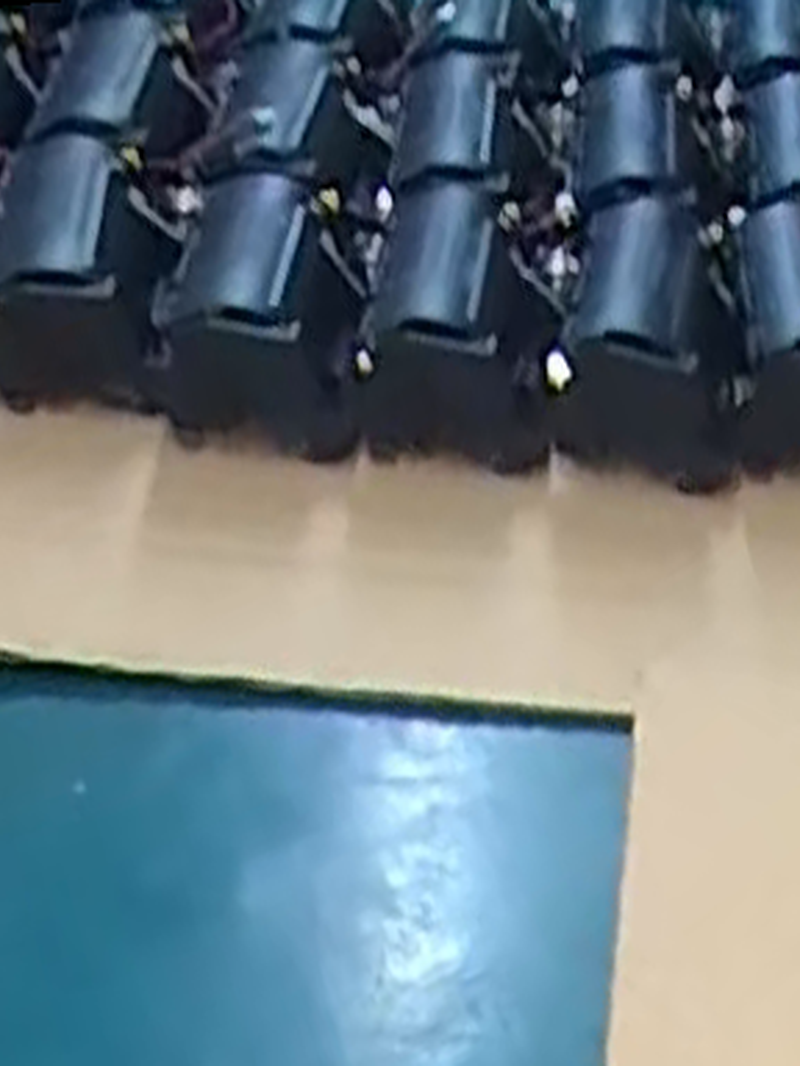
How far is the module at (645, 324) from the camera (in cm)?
47.1
